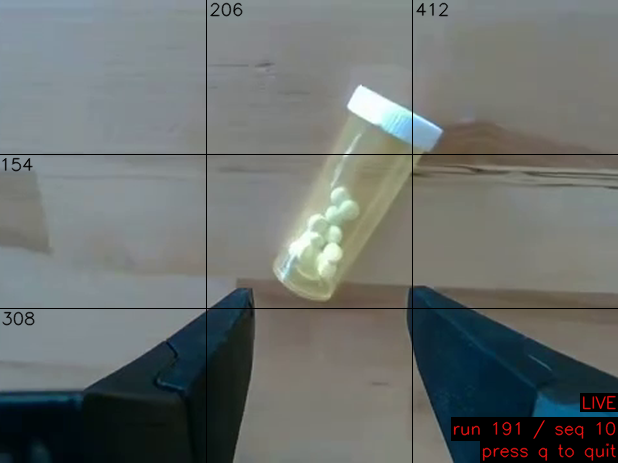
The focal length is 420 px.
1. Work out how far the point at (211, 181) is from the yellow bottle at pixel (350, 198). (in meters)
0.047
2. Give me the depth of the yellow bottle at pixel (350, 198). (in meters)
0.139
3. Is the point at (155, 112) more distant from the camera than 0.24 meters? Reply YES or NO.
NO.
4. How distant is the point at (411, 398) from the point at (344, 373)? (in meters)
0.029
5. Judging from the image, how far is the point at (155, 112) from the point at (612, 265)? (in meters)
0.162
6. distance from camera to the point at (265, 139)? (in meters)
0.134
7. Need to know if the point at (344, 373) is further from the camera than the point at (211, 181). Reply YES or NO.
YES.
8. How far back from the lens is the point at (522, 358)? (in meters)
0.068
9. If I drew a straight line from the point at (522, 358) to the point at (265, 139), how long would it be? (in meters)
0.096
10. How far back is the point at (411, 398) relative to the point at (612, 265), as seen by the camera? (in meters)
0.022
